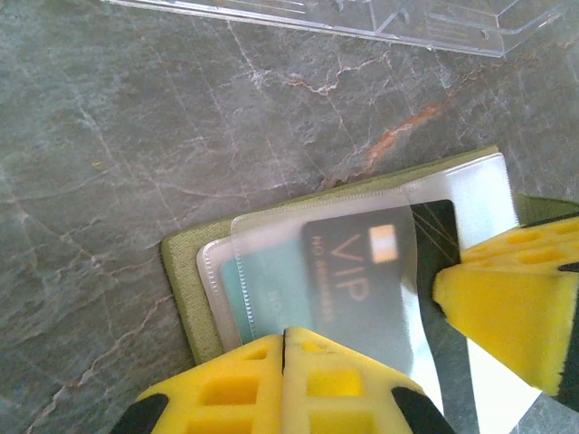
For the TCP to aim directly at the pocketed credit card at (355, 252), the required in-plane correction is 2.0 centimetres to the right and 1.4 centimetres up.
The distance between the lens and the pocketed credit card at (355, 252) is 11.0 centimetres.
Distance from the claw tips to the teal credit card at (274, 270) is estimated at 2.1 centimetres.
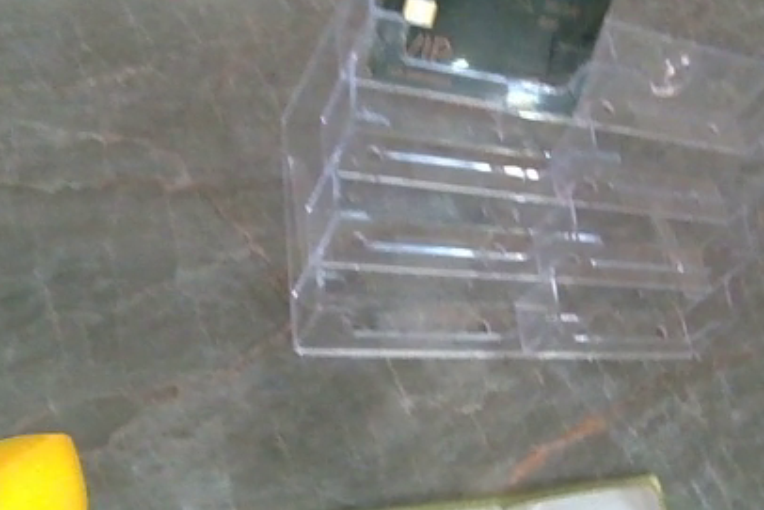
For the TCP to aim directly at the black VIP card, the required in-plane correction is 1.6 centimetres to the right and 1.7 centimetres up.
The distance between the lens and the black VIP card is 26.1 centimetres.
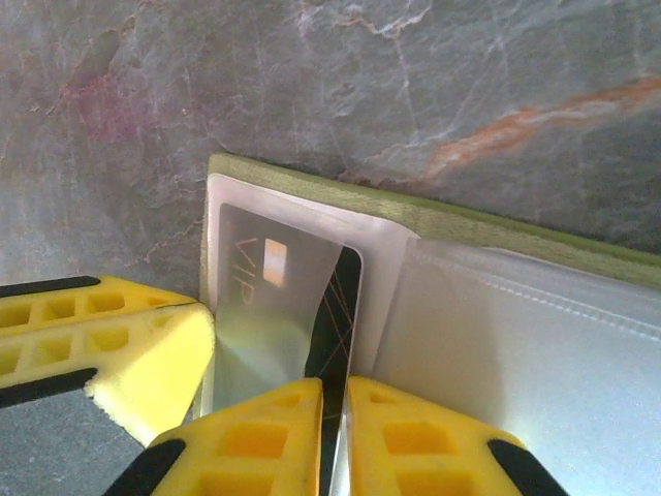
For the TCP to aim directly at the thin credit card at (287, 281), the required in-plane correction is 1.2 centimetres to the left and 1.9 centimetres up.
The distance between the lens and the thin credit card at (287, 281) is 10.3 centimetres.
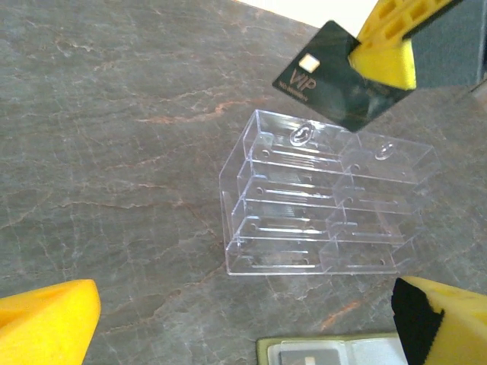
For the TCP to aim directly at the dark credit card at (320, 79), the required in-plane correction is 4.9 centimetres to the right and 4.8 centimetres up.
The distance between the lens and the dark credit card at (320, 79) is 19.3 centimetres.
